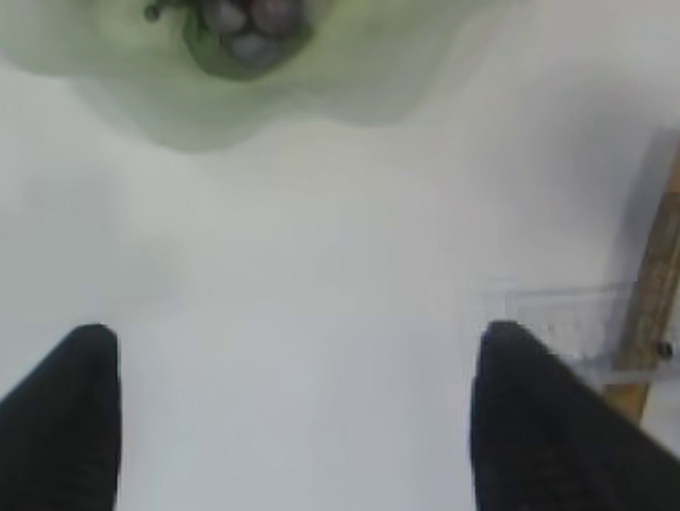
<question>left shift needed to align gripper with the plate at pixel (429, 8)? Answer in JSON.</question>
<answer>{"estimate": false}</answer>
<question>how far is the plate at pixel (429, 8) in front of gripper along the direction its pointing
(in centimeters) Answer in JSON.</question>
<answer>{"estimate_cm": 26.5}</answer>
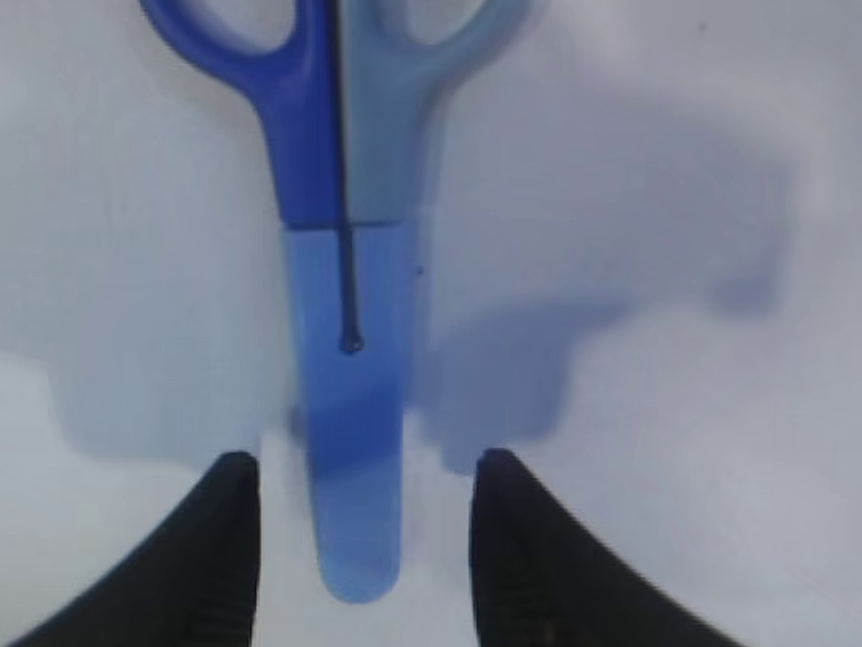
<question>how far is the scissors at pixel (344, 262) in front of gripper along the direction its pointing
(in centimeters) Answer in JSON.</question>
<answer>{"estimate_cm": 0.9}</answer>
